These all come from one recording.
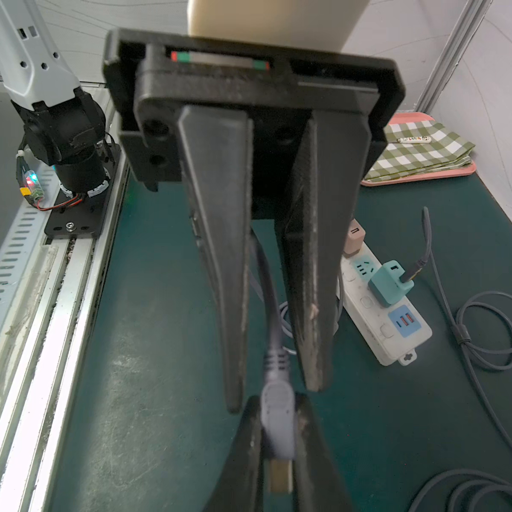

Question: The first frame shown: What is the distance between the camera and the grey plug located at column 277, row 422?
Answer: About 0.08 meters

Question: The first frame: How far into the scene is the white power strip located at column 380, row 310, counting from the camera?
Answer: About 0.39 meters

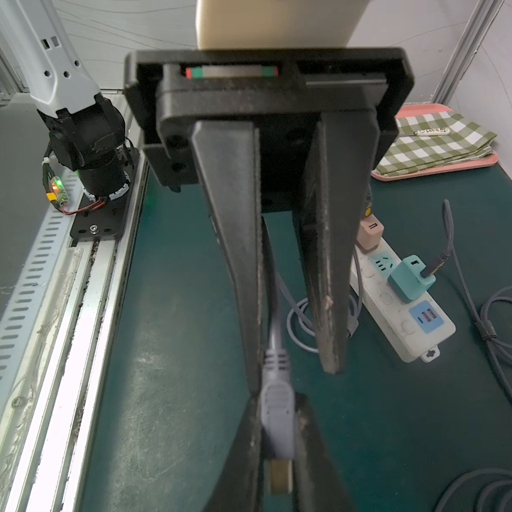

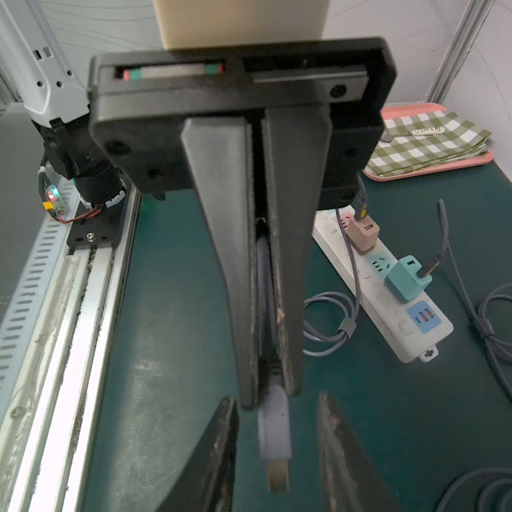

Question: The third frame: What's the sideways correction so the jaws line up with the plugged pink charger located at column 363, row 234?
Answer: 0.12 meters right

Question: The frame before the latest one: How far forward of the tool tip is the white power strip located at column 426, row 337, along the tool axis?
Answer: About 0.22 meters

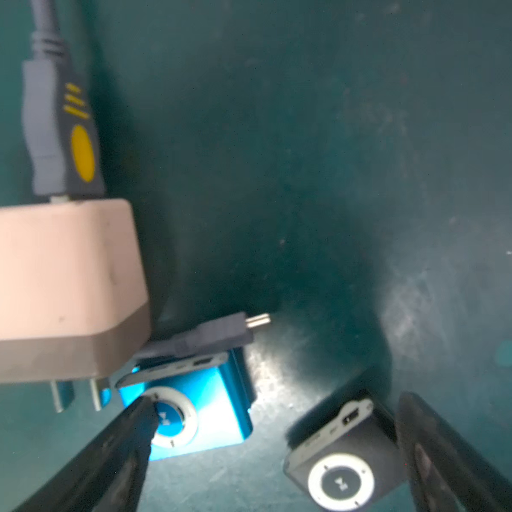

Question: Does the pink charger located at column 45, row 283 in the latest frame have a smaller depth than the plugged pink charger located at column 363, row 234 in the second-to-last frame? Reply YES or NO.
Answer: YES

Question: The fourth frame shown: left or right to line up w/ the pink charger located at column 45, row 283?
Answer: Left

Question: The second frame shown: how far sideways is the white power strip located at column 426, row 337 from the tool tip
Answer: 0.19 meters right

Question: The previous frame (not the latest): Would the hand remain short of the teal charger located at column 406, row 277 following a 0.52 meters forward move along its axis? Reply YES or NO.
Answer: NO

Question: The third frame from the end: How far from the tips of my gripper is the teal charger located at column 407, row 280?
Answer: About 0.33 meters

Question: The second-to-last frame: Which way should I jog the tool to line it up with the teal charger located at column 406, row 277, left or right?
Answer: Right

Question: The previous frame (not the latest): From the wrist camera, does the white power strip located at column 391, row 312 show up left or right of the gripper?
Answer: Right

